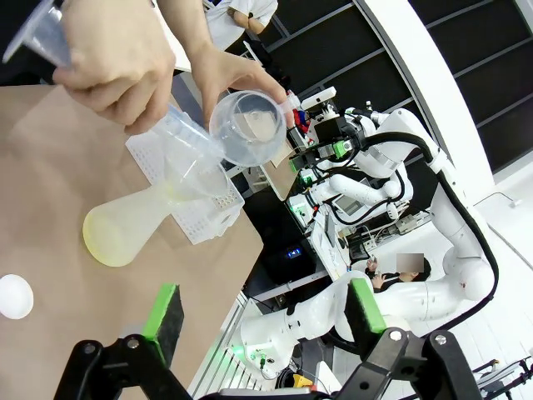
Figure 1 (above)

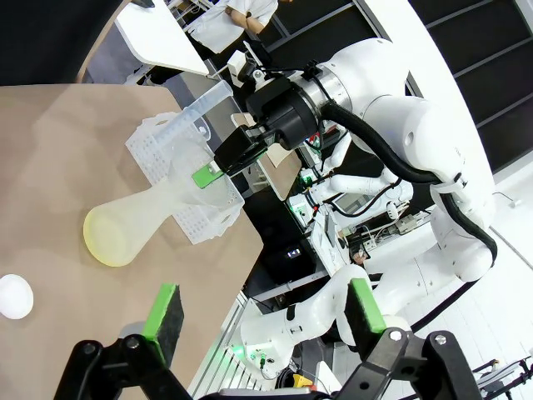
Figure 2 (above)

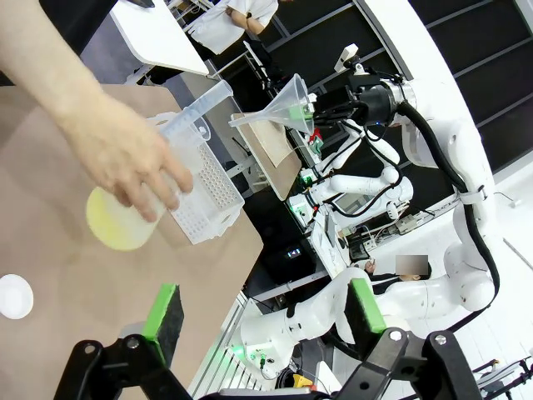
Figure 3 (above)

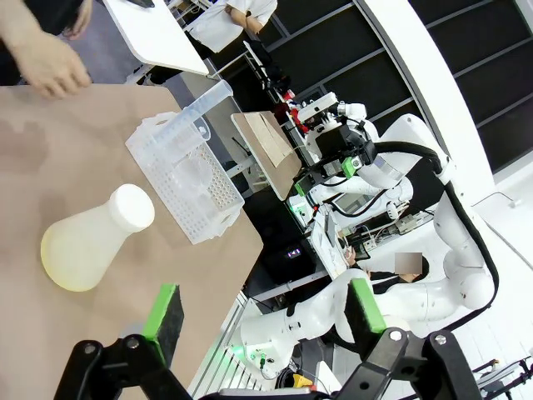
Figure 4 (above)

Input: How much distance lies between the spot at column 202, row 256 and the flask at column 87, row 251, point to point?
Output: Roughly 0.35 m.
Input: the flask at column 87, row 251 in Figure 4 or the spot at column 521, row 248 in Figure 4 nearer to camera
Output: The flask at column 87, row 251 in Figure 4.
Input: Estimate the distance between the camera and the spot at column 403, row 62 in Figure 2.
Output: Roughly 0.39 m.
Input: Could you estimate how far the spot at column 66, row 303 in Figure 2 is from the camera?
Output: Roughly 0.32 m.
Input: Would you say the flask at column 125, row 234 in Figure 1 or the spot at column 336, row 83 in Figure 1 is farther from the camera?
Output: The spot at column 336, row 83 in Figure 1.
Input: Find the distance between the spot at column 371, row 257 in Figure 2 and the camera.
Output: Roughly 4.35 m.
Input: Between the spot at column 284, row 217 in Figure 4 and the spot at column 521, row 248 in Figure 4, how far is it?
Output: Roughly 2.90 m.
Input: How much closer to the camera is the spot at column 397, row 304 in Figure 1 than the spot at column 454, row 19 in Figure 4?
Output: 2.50 m.
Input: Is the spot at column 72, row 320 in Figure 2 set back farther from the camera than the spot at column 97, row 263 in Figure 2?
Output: No.
